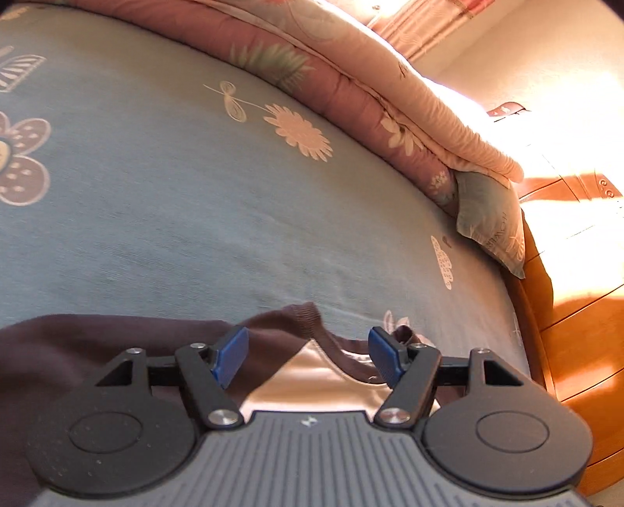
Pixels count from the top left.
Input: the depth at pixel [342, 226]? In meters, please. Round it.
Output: 0.41 m
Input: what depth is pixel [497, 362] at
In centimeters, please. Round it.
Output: 8 cm
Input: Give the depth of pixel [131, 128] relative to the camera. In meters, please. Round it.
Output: 0.26 m
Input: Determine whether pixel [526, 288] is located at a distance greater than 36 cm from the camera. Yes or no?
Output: yes
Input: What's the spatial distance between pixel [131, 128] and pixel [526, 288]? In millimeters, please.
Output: 1157 mm
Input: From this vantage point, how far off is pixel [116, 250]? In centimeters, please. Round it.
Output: 20 cm
